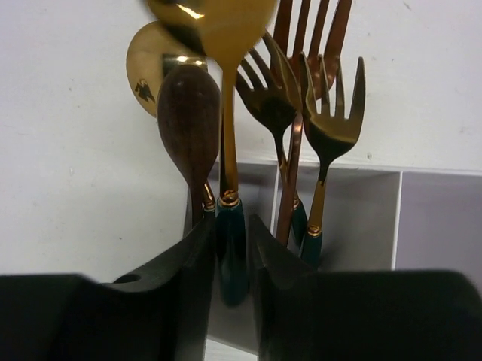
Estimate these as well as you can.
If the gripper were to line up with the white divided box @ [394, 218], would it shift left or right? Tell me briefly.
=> The white divided box? right.
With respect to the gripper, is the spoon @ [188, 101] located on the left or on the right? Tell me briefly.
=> From what I can see, left.
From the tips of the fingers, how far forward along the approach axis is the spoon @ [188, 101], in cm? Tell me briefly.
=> About 2.5 cm along the axis.
